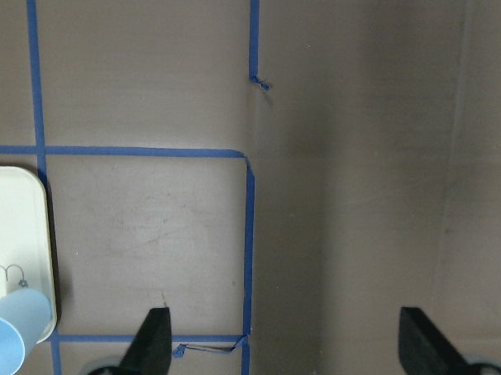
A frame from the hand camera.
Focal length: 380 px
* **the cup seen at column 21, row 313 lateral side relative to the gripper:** Left.
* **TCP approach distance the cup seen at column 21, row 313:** 23.5 centimetres.
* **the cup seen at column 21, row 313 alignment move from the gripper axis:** Left by 26.9 centimetres / down by 11.5 centimetres.
